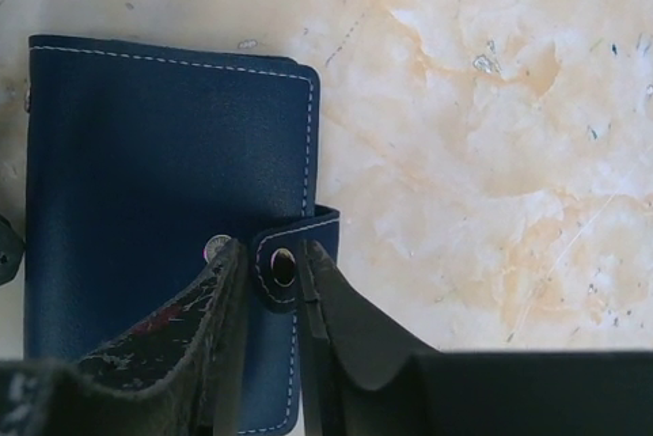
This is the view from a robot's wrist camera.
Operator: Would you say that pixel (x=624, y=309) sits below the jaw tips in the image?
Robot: yes
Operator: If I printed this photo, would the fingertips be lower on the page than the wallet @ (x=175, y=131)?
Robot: yes
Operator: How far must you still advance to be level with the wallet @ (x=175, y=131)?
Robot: about 25 mm
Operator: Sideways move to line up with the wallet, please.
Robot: 25 mm to the left
